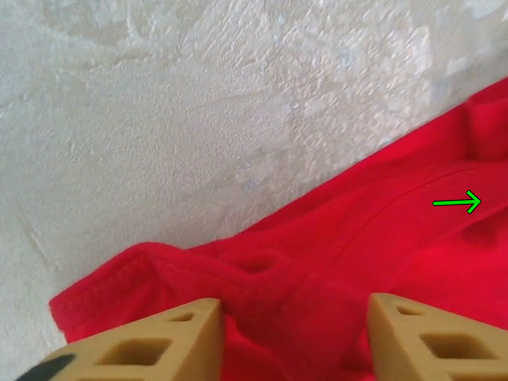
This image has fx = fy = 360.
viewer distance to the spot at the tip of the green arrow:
0.105 m.
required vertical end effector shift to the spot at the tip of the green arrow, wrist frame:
0.020 m up.
